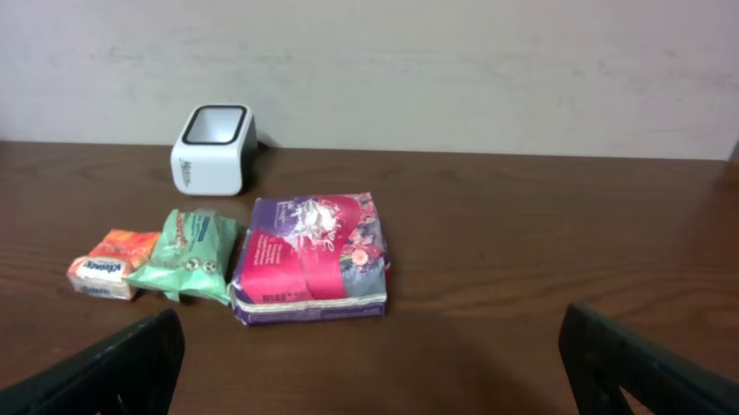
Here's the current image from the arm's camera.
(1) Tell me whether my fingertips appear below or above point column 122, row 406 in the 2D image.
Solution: The fingertips appear above point column 122, row 406 in the 2D image.
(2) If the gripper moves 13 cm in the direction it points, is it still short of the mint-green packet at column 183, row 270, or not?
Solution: Yes
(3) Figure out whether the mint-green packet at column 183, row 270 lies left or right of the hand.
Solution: The answer is left.
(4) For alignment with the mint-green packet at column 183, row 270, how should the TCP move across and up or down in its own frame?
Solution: You'd move 15.5 cm to the left and 10.8 cm down.
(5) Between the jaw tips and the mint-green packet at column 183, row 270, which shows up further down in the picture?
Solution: In the picture, the jaw tips appear further down.
